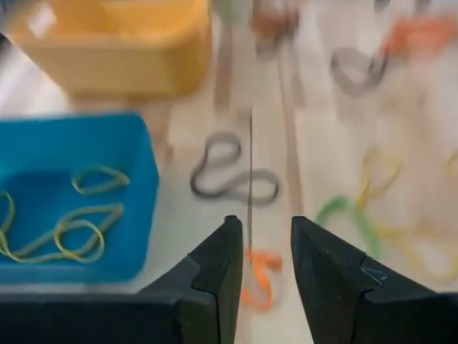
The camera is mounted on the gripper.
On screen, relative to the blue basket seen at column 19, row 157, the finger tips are lower.
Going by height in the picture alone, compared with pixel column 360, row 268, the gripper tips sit higher.
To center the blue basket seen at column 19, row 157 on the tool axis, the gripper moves 22 cm to the left and 3 cm down.
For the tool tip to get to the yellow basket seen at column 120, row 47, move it 12 cm to the left, 7 cm up and 21 cm forward.
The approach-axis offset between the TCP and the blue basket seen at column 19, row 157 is 18 cm.
